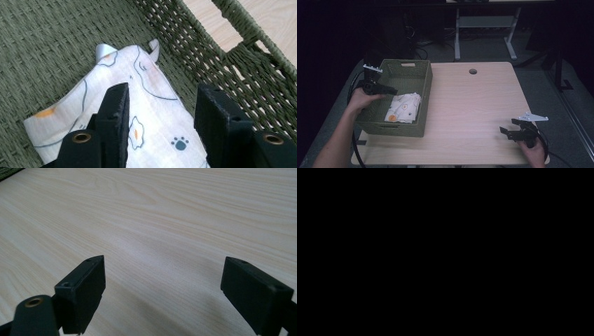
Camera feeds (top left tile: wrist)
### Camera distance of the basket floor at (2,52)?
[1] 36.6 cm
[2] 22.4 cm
2

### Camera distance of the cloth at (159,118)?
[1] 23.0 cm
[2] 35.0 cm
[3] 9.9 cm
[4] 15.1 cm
1

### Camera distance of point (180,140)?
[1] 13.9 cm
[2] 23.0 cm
2

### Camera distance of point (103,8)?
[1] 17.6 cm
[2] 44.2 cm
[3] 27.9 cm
3

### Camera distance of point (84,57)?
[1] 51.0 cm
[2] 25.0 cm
2

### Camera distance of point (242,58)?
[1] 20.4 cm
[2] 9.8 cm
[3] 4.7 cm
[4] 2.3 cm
1

